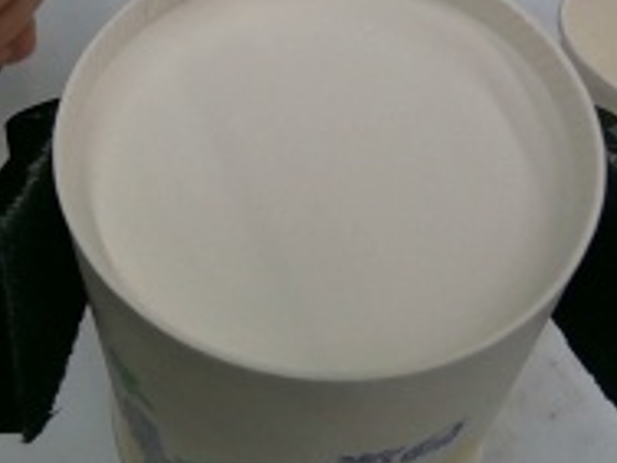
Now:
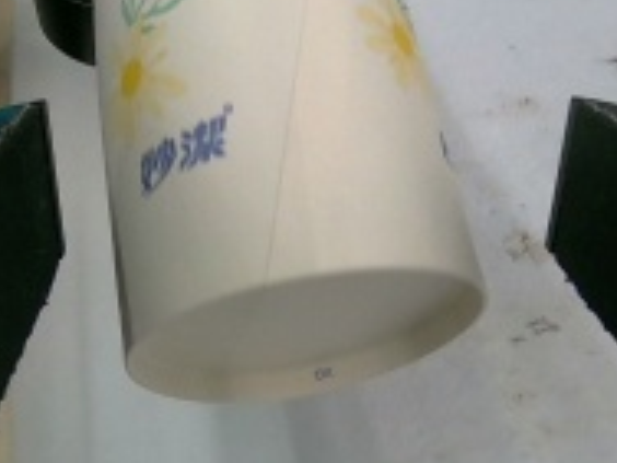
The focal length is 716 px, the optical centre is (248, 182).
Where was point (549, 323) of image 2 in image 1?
hidden
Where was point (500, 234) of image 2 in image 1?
hidden
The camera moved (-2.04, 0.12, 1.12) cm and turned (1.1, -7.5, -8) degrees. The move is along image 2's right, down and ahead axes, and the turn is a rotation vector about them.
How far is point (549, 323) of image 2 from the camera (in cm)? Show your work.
In image 1: hidden, so can't triangulate
Depth by eye ≈ 21.9 cm
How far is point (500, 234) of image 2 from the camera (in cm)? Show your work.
In image 1: hidden, so can't triangulate
Depth by eye ≈ 24.4 cm
